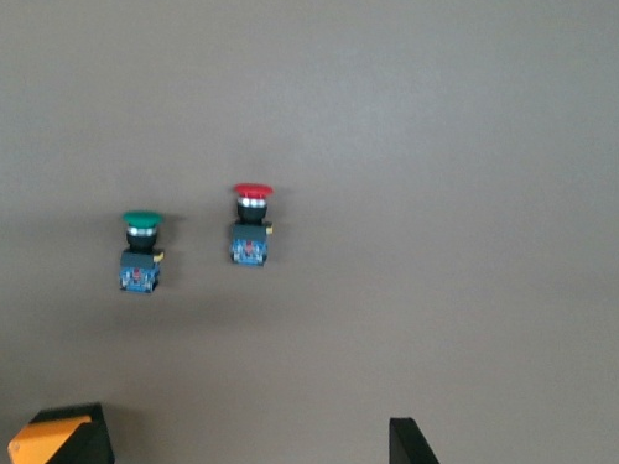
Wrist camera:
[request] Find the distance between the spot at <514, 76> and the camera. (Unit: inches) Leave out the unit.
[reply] 19.0
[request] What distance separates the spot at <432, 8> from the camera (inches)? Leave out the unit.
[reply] 18.4
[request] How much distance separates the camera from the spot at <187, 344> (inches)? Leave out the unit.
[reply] 19.8
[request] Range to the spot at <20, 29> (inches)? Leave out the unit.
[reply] 17.6
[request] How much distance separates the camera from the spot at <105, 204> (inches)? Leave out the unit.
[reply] 18.8
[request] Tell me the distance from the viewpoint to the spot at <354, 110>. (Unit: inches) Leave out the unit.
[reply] 18.8
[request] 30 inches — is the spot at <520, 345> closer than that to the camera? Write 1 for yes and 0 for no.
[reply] 1
